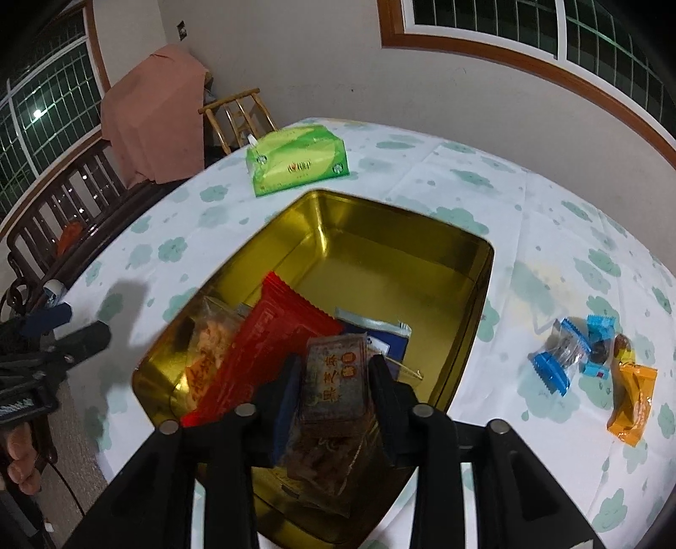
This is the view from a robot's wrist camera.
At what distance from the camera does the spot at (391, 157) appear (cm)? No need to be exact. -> 37
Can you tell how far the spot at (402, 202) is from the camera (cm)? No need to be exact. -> 29
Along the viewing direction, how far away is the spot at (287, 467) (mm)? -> 113
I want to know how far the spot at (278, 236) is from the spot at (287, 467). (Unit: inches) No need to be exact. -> 7
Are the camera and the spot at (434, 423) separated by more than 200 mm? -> No.
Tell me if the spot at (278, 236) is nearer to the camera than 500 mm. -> Yes.
